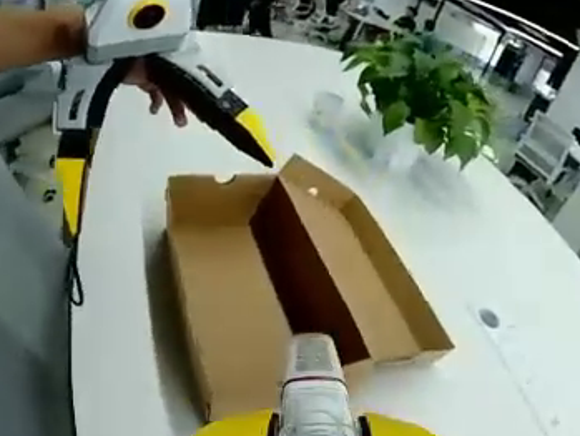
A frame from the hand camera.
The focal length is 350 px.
Q: quick q: the surface at 263,49 farther from cam than the surface at 499,180?
A: yep
Q: Compare the depth of the surface at 514,378 and the surface at 162,123. Which is farther?
A: the surface at 162,123
Q: Which is nearer to the camera, would you say: the surface at 225,69 or the surface at 486,283?
A: the surface at 486,283
Q: Let me know the depth of the surface at 200,62.
A: 25.6 cm
Q: Calculate the distance from the surface at 486,283 to the surface at 225,69.
A: 98.8 cm
